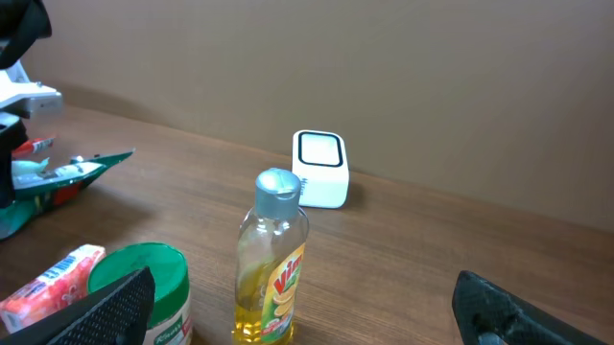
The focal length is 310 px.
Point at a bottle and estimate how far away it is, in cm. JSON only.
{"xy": [273, 229], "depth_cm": 21.0}
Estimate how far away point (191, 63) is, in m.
0.649
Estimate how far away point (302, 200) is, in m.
0.488
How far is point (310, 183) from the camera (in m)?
0.476
